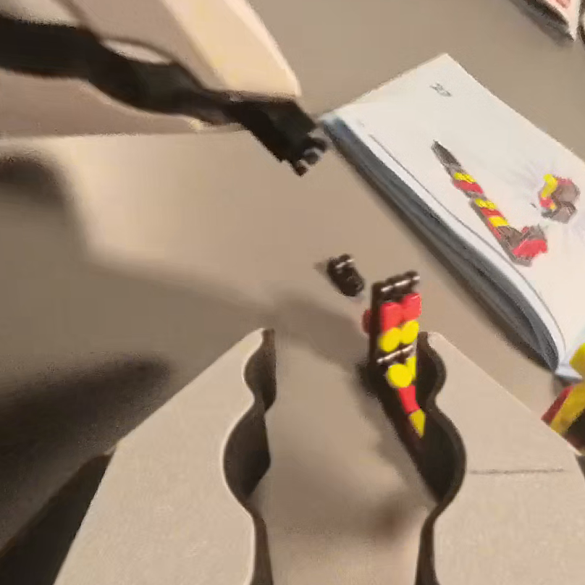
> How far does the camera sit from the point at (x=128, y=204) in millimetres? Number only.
186
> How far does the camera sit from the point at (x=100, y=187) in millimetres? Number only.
186
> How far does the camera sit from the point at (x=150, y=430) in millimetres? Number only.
101
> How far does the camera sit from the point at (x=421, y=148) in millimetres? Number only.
245
